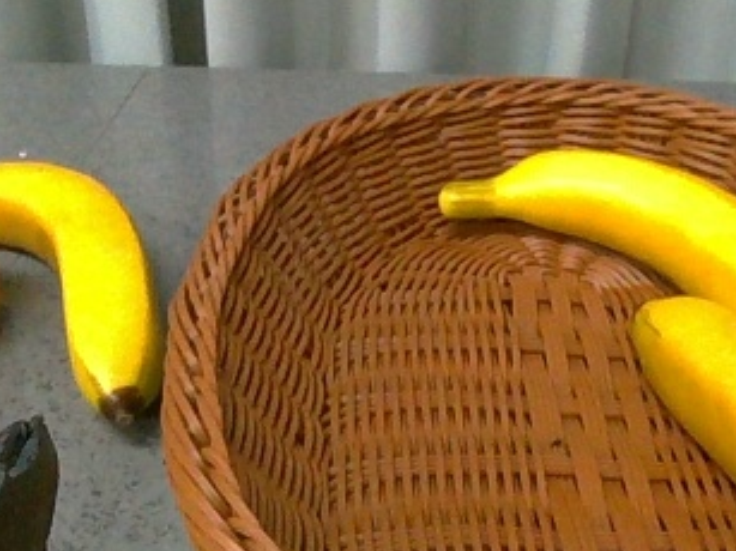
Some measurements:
Which lies at the greater depth: the banana basket at (526, 432) or the spot at (600, 238)? Answer in a sentence.
Answer: The spot at (600, 238) is further away.
Which lies at the greater depth: the spot at (456, 171) or the spot at (634, 334)? Answer in a sentence.
Answer: The spot at (456, 171) is further away.
Which lies at the greater depth: the spot at (451, 370) or the spot at (248, 353)? Answer in a sentence.
Answer: The spot at (451, 370) is further away.
Which lies at the greater depth: the spot at (502, 418) or the spot at (212, 477)? Answer in a sentence.
Answer: The spot at (502, 418) is further away.
How far from the banana basket at (526, 432) is the spot at (600, 238)? Answer in a sentence.
Answer: It comes to 11.1 centimetres.
Determine the distance from the spot at (451, 370) to the spot at (634, 334). Tell me briefly.
Answer: About 6.5 centimetres apart.
how far between the spot at (502, 418) and the spot at (248, 353)
Tell me briefly.
Answer: 8.9 centimetres or so.
